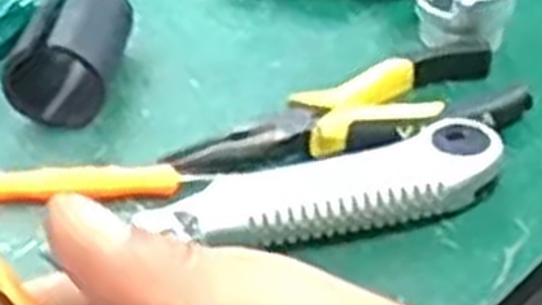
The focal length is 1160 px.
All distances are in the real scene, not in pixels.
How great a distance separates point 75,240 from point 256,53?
1.033 ft

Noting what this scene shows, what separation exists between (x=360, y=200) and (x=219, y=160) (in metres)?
0.07

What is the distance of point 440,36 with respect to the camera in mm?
538

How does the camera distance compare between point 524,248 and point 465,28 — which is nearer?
point 524,248

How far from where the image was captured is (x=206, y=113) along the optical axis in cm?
51.4

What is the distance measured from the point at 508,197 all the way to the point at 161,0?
21.4cm

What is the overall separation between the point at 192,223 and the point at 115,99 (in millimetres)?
110

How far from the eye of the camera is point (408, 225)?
0.45m

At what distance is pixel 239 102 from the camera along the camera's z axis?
1.702ft

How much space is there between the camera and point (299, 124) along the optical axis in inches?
19.36

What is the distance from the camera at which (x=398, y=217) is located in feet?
1.47

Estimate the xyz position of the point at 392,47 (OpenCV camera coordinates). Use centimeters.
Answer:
(5.7, -5.0, 55.0)

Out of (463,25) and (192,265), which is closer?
(192,265)

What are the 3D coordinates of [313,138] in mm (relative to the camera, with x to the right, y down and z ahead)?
(18, -6, 484)

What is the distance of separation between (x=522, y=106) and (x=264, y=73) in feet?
0.39

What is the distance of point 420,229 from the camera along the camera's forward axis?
452mm

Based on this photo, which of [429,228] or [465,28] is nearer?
[429,228]

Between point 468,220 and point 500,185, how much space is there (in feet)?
0.09

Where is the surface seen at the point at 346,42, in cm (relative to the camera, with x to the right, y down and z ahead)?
(3.6, -5.2, 55.3)

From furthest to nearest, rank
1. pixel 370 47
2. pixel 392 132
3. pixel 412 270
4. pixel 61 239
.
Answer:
1. pixel 370 47
2. pixel 392 132
3. pixel 412 270
4. pixel 61 239

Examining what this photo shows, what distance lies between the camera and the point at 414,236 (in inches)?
17.71

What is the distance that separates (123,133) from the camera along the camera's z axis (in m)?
0.51

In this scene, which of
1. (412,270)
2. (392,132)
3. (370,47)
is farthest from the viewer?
(370,47)
